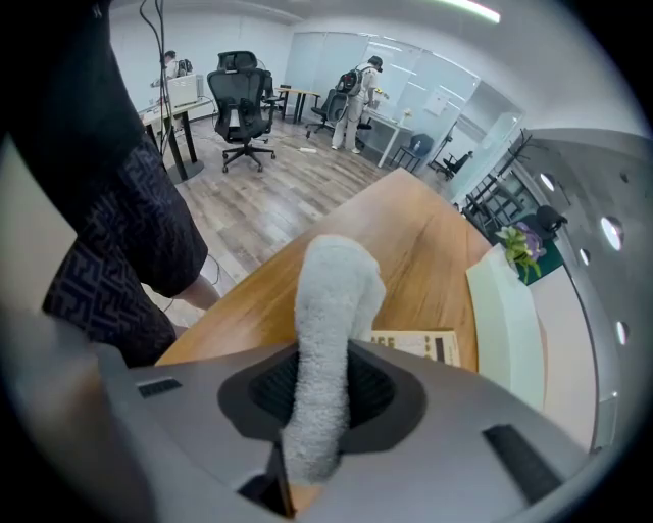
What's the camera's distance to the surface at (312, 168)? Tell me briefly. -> Depth: 6.0 feet.
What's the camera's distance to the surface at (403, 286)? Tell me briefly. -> Depth: 0.6 feet.
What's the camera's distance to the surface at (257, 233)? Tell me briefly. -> Depth: 3.7 feet.
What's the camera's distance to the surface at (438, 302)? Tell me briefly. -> Depth: 0.6 feet.
